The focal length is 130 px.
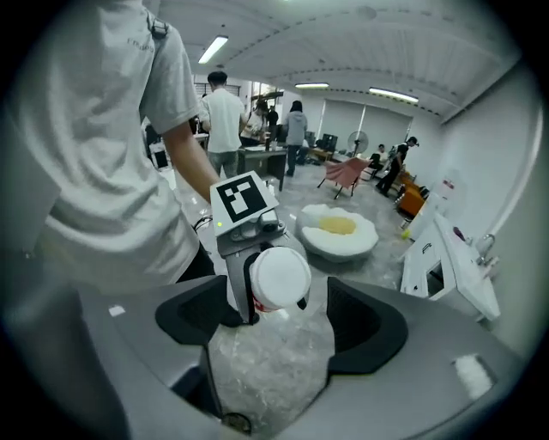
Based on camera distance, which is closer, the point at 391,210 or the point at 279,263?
the point at 279,263

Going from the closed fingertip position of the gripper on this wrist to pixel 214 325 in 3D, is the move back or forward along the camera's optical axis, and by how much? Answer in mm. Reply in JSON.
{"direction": "back", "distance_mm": 43}

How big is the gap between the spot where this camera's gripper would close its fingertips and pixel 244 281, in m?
0.060

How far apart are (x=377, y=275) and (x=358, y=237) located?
1.596 feet

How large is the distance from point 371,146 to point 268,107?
438.7 centimetres

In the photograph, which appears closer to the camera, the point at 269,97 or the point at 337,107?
the point at 337,107

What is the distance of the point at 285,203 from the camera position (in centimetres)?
205.5

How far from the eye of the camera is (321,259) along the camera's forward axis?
1258mm

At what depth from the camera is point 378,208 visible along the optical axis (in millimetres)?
2250

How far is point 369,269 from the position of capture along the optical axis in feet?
3.815

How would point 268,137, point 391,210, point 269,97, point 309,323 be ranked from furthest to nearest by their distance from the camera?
point 269,97
point 391,210
point 268,137
point 309,323

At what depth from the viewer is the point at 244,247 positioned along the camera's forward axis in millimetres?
169

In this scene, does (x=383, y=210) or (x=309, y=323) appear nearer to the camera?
(x=309, y=323)

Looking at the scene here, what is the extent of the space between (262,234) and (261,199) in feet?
0.158

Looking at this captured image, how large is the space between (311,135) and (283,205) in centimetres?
488.9

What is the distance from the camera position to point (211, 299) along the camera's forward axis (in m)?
0.065

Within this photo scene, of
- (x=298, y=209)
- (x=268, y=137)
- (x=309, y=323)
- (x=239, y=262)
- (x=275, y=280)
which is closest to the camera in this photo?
(x=275, y=280)

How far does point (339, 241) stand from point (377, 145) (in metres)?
4.998

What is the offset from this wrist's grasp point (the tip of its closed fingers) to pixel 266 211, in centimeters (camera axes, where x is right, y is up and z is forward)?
(-0.3, 5.8, 6.2)

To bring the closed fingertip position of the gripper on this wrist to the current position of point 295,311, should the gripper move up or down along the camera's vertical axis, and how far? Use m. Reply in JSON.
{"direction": "down", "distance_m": 0.683}

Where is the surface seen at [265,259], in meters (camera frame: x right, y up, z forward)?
(-0.008, -0.038, 0.111)

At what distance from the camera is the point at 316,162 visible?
4057mm

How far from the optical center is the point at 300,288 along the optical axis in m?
0.101

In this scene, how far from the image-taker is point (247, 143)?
7.047 ft

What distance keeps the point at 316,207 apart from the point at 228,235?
5.099 feet

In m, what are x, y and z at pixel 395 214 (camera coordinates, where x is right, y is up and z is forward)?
(2.548, 0.020, 2.153)

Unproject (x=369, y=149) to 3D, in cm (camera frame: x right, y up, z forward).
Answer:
(362.7, 252.2, 398.1)
